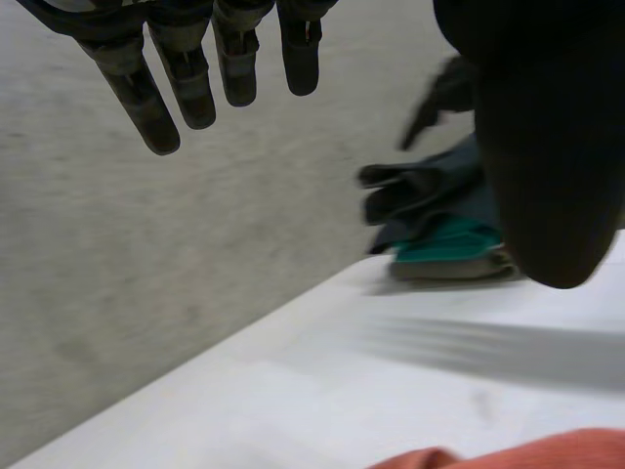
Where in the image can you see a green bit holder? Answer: I can't spot any green bit holder.
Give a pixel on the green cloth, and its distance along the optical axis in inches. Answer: (x=444, y=244), 20.7 in
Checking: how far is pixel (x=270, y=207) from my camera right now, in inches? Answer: The distance from the camera to pixel (x=270, y=207) is 31.7 in.
